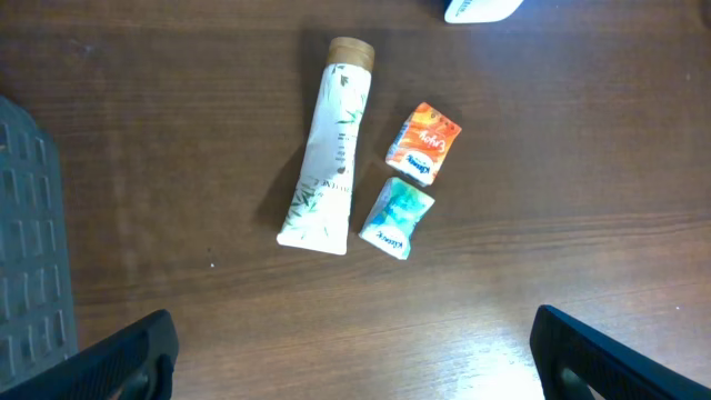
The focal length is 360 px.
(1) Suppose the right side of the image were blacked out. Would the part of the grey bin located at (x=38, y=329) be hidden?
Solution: no
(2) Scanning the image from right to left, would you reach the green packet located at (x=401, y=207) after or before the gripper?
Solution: before
